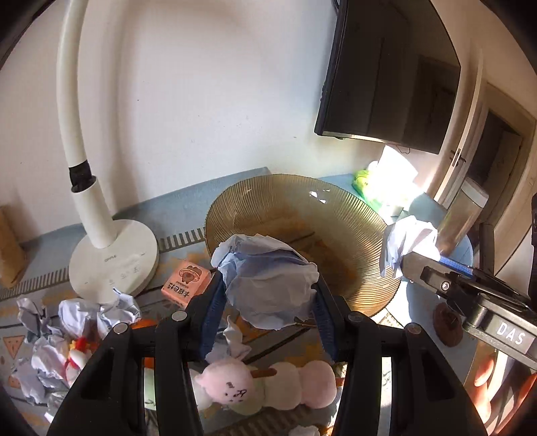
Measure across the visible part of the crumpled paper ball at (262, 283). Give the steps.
Physical span ≈ 4.5 cm
Opposite edges: (240, 314), (289, 245)
Apparent span = √((289 − 240)² + (314 − 245)²) = 85 px
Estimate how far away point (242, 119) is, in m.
0.33
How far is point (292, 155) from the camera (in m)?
0.45
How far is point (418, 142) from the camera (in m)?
0.54
